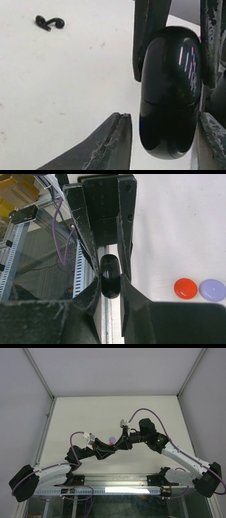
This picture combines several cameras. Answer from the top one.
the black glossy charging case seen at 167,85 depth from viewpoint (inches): 5
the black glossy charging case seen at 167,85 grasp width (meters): 0.02
